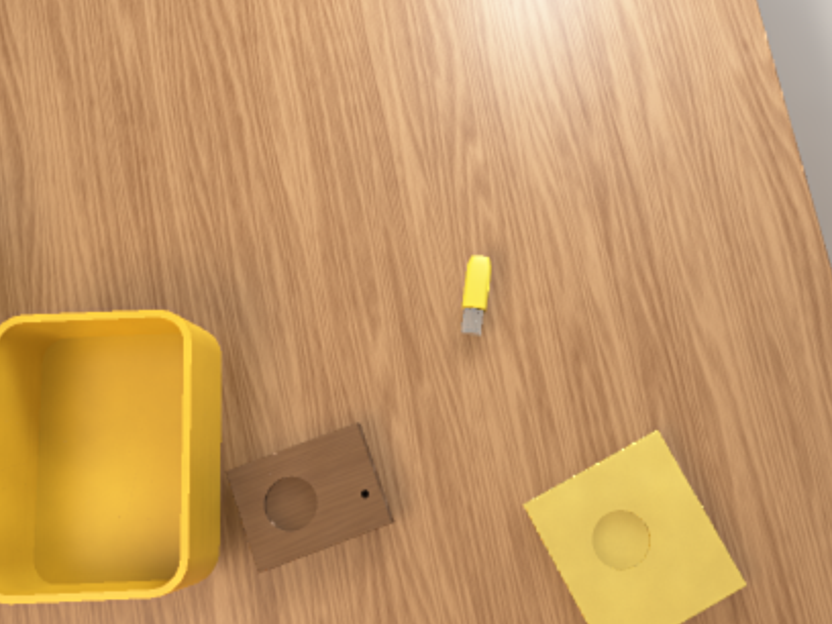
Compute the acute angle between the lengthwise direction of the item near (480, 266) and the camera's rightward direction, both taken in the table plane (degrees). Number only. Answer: 82
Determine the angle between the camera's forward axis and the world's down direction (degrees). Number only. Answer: 12
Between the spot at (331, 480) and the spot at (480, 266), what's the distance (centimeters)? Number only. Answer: 15.2
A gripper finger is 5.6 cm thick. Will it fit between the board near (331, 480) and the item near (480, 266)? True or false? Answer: True.
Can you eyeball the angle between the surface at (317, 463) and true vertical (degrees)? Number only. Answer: 90
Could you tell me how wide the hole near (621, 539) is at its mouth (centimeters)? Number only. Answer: 3.3
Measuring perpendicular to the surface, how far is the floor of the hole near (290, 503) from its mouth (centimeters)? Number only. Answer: 0.5
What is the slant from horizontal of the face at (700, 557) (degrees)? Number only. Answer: 0
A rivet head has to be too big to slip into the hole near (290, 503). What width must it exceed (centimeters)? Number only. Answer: 3.0
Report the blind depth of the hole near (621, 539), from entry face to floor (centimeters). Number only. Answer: 0.4
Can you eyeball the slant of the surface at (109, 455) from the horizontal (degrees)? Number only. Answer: 0
